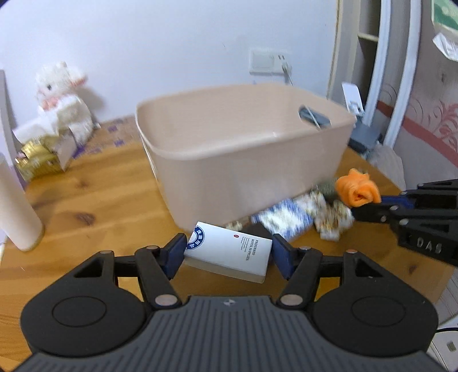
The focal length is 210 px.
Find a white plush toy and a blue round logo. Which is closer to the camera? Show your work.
White plush toy: pixel (61, 109), depth ≈ 34.8 cm
Blue round logo: pixel (197, 235), depth ≈ 14.4 cm
Compare the depths: 14.4 < 34.8
Answer: blue round logo
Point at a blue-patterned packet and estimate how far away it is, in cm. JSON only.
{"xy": [285, 219], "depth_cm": 24.4}
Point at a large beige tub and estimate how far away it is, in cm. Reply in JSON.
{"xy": [228, 152], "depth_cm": 18.2}
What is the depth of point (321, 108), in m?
0.340
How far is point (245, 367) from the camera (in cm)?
3.5
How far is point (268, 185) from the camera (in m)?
0.242
